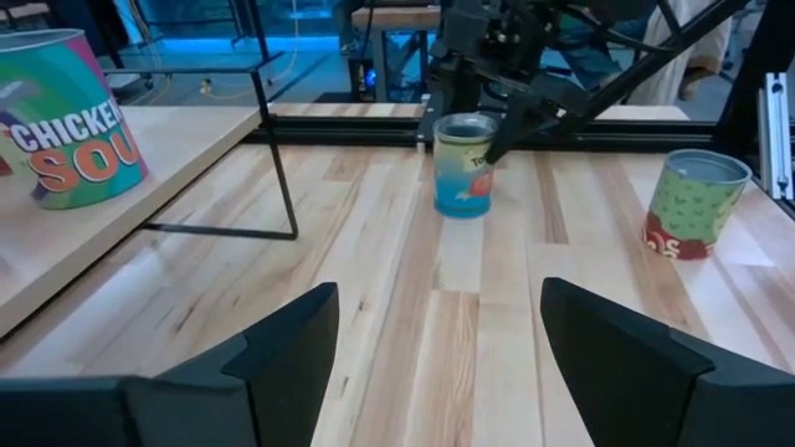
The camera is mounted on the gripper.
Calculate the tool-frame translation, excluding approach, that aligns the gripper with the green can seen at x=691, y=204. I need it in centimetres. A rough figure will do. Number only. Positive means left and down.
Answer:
[-25, 5]
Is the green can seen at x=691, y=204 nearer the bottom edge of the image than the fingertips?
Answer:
no
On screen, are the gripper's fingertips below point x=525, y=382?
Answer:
no
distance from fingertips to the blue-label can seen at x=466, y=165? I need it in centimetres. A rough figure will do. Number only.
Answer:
32
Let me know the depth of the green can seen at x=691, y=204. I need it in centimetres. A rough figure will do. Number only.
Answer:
35
